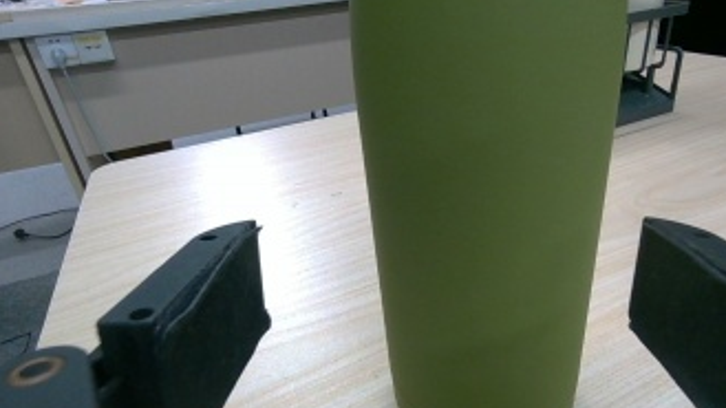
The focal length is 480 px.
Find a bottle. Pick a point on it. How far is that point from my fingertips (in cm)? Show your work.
Where the fingertips would meet: at (451, 241), depth ≈ 11.4 cm
Bottle: at (488, 199), depth ≈ 11.9 cm
Forward = object depth − fingertip depth = 11.9 − 11.4 = 0.5 cm
Right of the fingertips ≈ 1.0 cm
Down from the fingertips ≈ -1.0 cm
Total distance = √(forward² + right² + down²) = √(0.5² + 1.0² + (-1.0)²) = 1.5 cm
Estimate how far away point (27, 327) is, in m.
1.239
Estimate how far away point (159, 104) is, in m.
1.492
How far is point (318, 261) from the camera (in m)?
0.300
